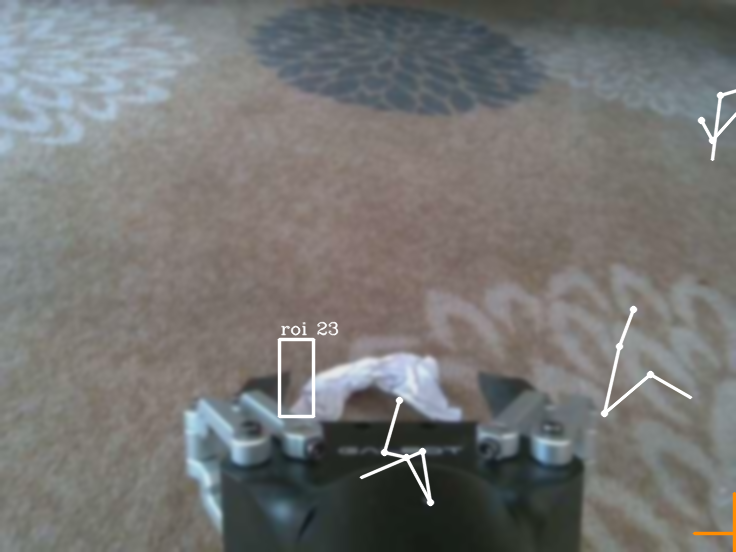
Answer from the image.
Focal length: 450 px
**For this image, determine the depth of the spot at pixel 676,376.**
The depth is 251 mm.

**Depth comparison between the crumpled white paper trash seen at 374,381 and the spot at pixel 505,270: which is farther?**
The more distant is the spot at pixel 505,270.

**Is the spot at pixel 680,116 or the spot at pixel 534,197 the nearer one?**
Should be the spot at pixel 534,197.

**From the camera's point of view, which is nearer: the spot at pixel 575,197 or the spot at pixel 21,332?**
The spot at pixel 21,332.

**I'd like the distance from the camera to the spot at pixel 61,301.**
Roughly 253 mm.

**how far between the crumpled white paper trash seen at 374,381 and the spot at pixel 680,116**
Straight line: 502 mm.

